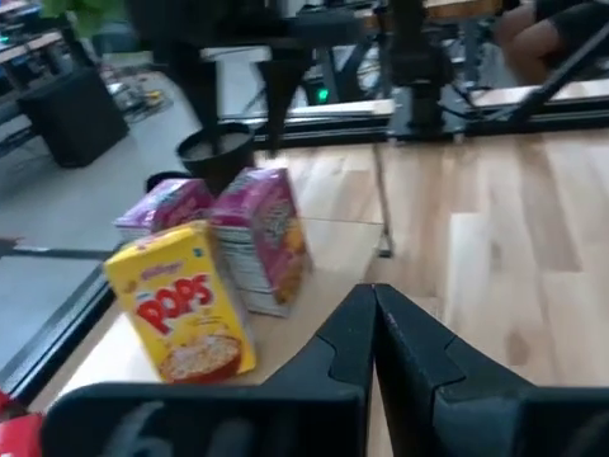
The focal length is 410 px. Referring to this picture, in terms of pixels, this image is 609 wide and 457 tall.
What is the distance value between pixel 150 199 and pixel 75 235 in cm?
249.8

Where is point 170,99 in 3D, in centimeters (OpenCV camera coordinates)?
(-128.9, -125.0, 410.9)

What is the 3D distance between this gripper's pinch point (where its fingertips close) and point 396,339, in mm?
32

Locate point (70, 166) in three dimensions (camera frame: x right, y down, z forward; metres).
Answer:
(-1.862, -0.491, 3.436)

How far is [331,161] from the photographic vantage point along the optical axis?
0.703 m

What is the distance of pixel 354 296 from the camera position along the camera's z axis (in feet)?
0.307

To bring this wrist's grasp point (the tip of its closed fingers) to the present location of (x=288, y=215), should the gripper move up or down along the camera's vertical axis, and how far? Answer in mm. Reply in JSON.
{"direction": "up", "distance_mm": 32}

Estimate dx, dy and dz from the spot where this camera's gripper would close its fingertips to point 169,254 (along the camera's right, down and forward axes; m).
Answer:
(-0.116, -0.001, 0.198)

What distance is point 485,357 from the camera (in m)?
0.063

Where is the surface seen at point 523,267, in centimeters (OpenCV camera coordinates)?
(23.4, 4.1, 42.0)

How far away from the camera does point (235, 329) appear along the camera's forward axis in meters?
0.326

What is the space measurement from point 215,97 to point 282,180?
0.283 feet

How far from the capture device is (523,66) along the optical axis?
1831 mm

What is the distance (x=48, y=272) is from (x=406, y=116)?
2.247 metres

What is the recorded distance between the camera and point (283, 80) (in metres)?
0.283

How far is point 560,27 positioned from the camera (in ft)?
5.505

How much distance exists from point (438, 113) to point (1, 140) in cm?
410.4

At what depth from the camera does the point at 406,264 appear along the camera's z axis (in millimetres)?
468

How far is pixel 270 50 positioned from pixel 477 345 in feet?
0.989

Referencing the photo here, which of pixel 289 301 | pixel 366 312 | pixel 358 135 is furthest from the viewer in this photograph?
pixel 358 135

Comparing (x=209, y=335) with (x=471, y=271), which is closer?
(x=209, y=335)

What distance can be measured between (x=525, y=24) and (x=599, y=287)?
77.82 inches

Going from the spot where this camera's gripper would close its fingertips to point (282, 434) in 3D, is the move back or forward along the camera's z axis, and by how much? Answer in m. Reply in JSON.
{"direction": "back", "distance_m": 0.072}

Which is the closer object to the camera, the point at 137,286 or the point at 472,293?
the point at 137,286

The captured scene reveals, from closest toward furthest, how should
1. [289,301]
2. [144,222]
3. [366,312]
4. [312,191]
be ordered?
[366,312] → [144,222] → [289,301] → [312,191]

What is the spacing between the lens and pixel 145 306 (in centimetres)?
31.5

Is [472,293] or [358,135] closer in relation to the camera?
[472,293]
